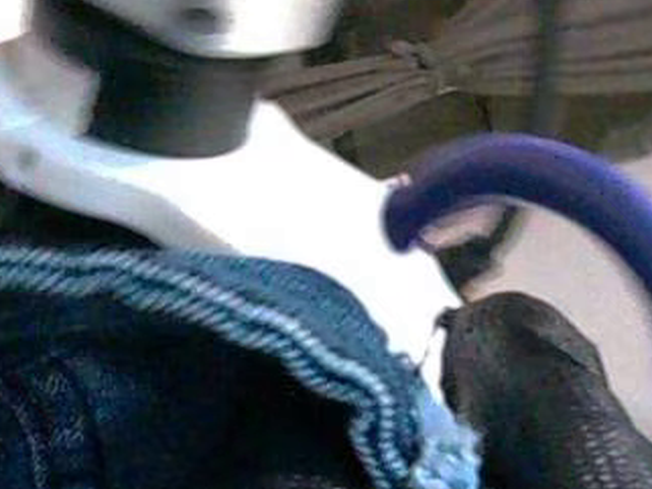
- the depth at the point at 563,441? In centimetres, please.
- 6.2 cm
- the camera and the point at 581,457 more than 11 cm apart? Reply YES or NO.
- NO
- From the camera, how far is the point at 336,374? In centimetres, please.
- 6.5 cm
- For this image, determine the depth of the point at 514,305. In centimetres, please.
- 8.2 cm
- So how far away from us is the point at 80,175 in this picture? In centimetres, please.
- 14.5 cm
